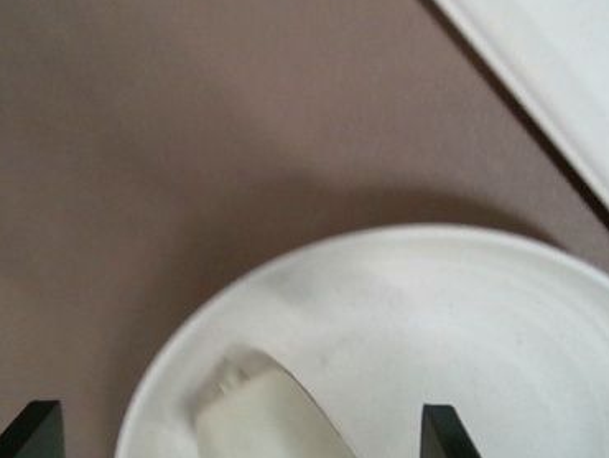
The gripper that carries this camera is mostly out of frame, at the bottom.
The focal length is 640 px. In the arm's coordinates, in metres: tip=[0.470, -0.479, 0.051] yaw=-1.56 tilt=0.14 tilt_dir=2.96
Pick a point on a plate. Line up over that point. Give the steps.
Plate: pixel (578, 394)
Spot straight below the gripper: (255, 353)
Offset right in the picture ≈ 0.110 m
Offset up in the picture ≈ -0.017 m
Picture right, in the arm's axes = (cos(yaw), sin(yaw)) = (cos(-1.56), sin(-1.56)) = (0.011, -1.000)
Picture up, in the arm's axes = (-sin(yaw), cos(yaw)) = (1.000, 0.011)
Move = offset right × picture right + offset up × picture up = 0.110 × (0.011, -1.000) + (-0.017) × (1.000, 0.011) = (-0.016, -0.110) m
Target = tip + move = (0.470, -0.479) + (-0.016, -0.110) = (0.454, -0.589) m
Length of the move = √((-0.016)² + (-0.110)²) = 0.111 m
Already lined up (within 0.02 m)? 0.111 ≥ 0.02, so no
